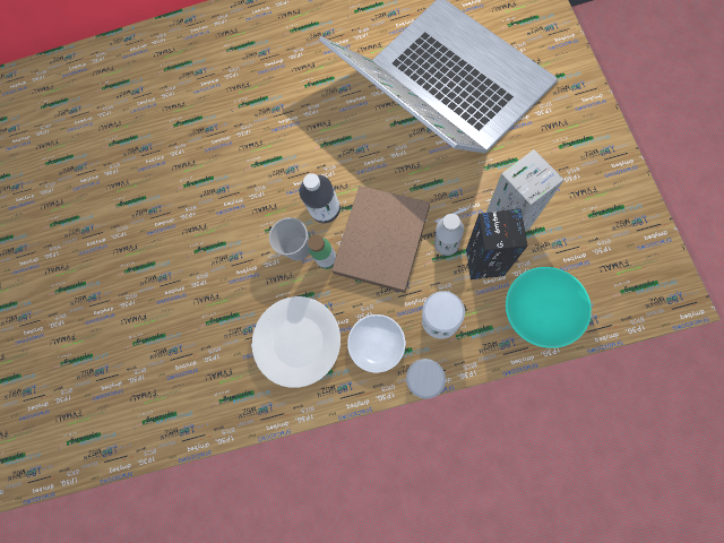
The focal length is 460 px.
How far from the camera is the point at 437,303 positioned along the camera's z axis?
0.821 meters

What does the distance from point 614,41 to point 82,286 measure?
2.091 meters

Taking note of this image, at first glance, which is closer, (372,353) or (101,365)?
(372,353)

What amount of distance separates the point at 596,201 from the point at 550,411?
2.904ft

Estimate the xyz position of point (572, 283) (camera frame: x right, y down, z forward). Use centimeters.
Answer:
(39.6, 2.2, 87.2)

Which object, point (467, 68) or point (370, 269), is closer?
point (370, 269)

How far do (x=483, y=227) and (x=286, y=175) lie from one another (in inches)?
19.21

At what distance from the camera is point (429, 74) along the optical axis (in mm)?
1049

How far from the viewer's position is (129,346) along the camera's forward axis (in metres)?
0.981

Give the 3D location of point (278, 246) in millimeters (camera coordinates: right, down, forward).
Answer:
(-170, -52, 951)

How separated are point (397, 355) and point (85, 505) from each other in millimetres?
1465

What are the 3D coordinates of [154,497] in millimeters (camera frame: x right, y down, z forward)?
(-733, 797, 1640)

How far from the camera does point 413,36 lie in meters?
1.079

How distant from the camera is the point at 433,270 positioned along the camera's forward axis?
3.113 ft

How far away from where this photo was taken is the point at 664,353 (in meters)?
1.571

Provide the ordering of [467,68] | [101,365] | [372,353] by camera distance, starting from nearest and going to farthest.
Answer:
[372,353] < [101,365] < [467,68]

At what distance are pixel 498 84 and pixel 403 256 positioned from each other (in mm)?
449

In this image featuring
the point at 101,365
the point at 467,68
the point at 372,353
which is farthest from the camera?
the point at 467,68

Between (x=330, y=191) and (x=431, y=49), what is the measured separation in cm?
44.5

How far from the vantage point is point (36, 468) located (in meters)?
0.939

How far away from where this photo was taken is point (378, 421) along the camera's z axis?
5.312 ft

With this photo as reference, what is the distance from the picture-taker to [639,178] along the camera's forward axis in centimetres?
94.9
